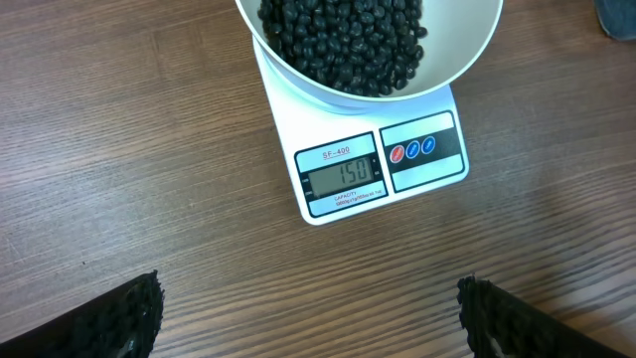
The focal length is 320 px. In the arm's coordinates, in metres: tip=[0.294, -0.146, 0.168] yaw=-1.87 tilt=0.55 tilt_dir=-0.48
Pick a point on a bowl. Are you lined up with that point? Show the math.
Bowl: at (467, 60)
Spot straight below the gripper: (294, 237)
Offset right in the picture ≈ 0.098 m
Offset up in the picture ≈ 0.114 m
Picture right, in the arm's axes = (cos(yaw), sin(yaw)) = (cos(-1.87), sin(-1.87)) = (-0.295, -0.956)
Picture up, in the arm's axes = (-sin(yaw), cos(yaw)) = (0.956, -0.295)
Move = offset right × picture right + offset up × picture up = 0.098 × (-0.295, -0.956) + 0.114 × (0.956, -0.295) = (0.080, -0.127) m
New position = tip + move = (0.294, -0.146) + (0.080, -0.127) = (0.374, -0.273) m
Distance to move = √(0.080² + (-0.127)²) = 0.150 m
Lined up (within 0.02 m)? 0.150 ≥ 0.02, so no
